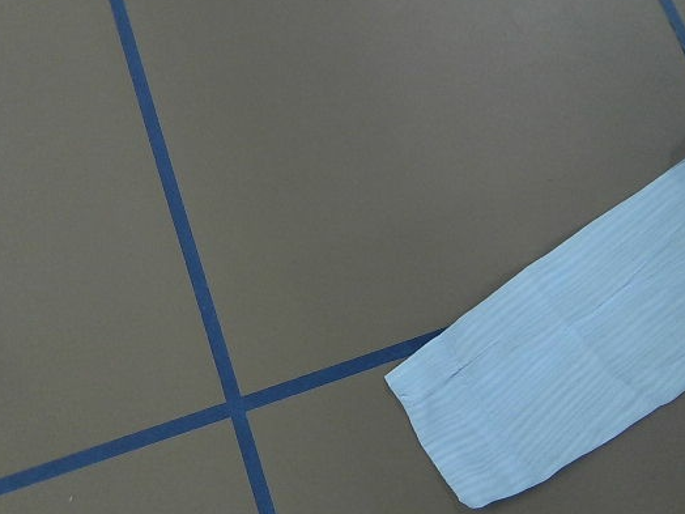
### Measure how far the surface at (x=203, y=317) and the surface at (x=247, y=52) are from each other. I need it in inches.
7.6 in.

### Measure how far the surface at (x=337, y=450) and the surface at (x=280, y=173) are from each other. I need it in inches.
7.5 in.

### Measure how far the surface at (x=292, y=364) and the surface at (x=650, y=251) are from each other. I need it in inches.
10.2 in.

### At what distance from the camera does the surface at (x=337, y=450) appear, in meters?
0.392 m.

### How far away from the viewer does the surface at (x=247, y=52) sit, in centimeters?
44.1 cm.

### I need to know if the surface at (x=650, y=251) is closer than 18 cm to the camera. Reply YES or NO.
NO.

